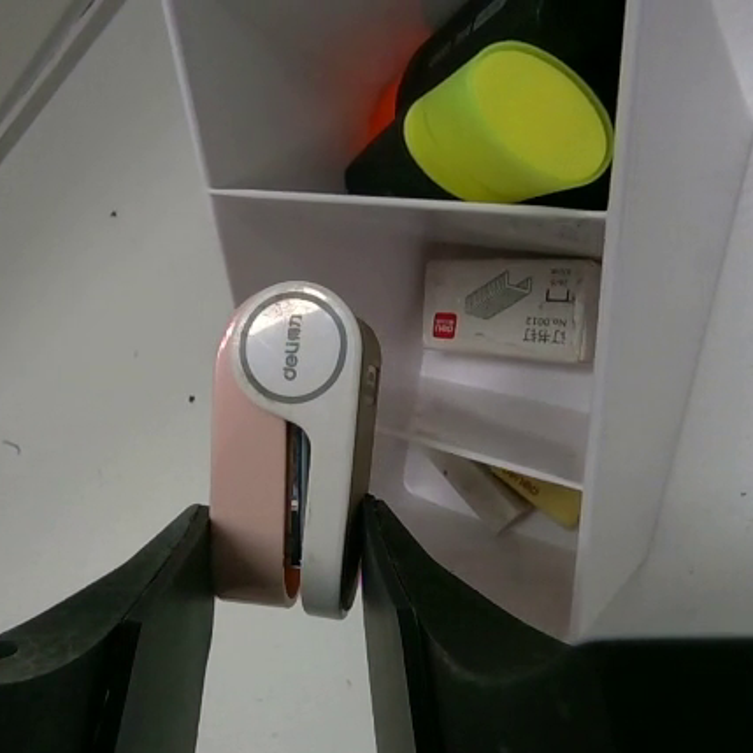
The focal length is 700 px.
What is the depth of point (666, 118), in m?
0.117
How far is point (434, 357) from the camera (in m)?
0.254
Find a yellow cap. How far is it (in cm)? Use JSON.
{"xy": [511, 130], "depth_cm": 10.2}
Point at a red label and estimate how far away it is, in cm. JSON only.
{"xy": [444, 320], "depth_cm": 23.3}
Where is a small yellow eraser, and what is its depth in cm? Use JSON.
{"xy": [559, 501], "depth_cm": 21.7}
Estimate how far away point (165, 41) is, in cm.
33.2
